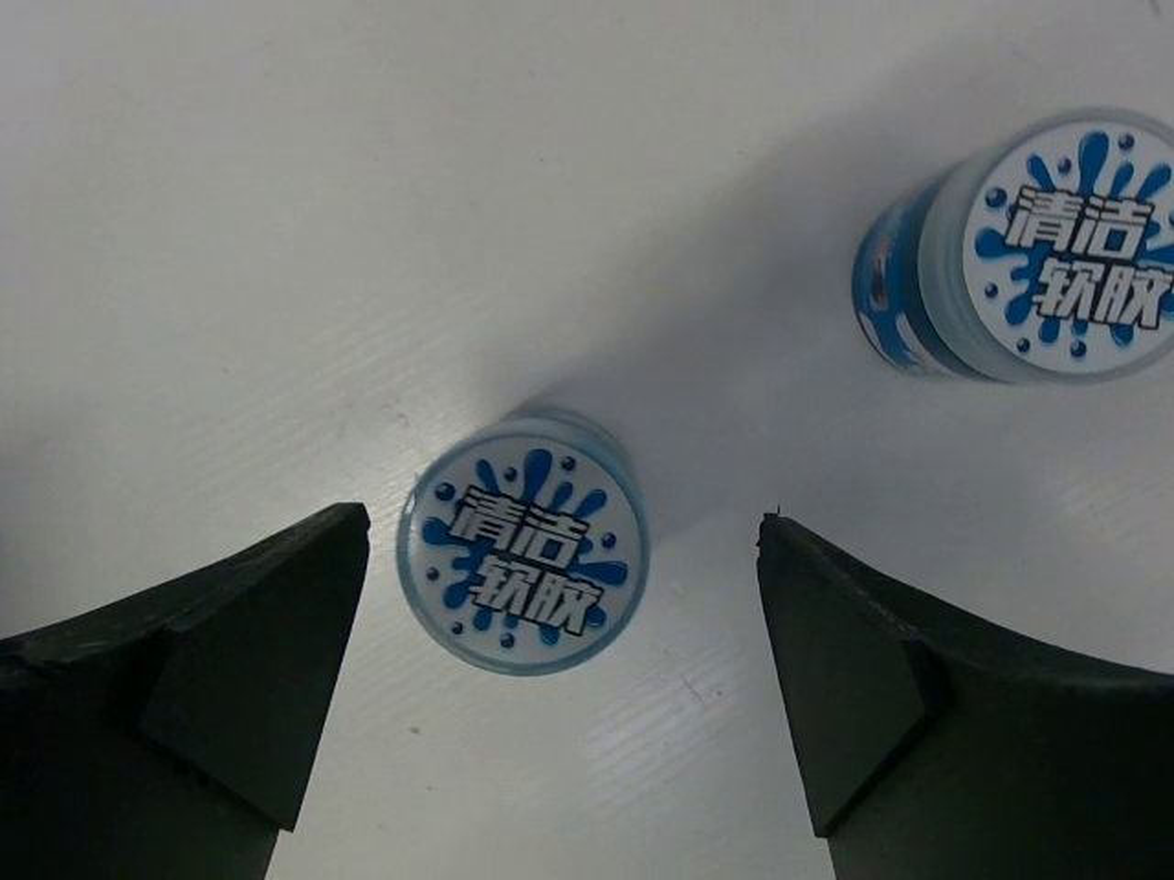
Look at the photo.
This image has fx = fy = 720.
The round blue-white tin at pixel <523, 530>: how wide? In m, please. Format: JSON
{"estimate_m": 0.063}

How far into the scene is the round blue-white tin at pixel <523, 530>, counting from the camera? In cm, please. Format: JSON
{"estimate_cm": 17.7}

